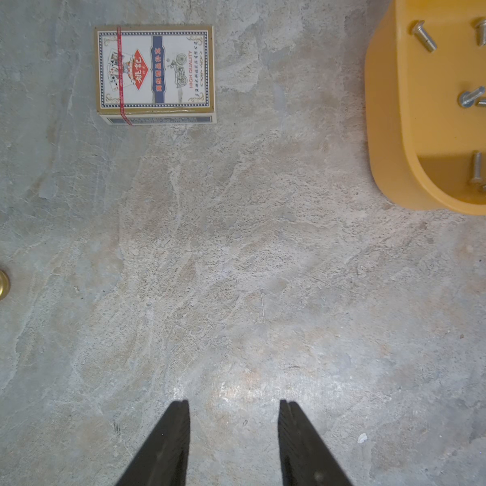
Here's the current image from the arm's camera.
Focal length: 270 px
> Robot self-check: advance 90 mm in gripper direction; still short of the short screw at (418, 29)?
Yes
> Find the gripper displacement, left-right and up-down in the camera view, that aligns it with the short screw at (418, 29). Measure in mm. Roughly is fine.
Right 140 mm, up 138 mm
> How far laterally do the gripper fingers have to travel to be aligned with the box at (160, 88) (mm)? Roughly is fine.
Left 55 mm
